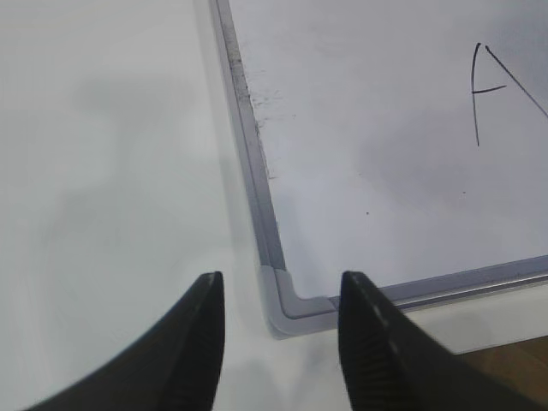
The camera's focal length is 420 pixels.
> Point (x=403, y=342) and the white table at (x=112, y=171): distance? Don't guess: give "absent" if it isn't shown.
Approximately 290 millimetres.
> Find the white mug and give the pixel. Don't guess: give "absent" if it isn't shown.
absent
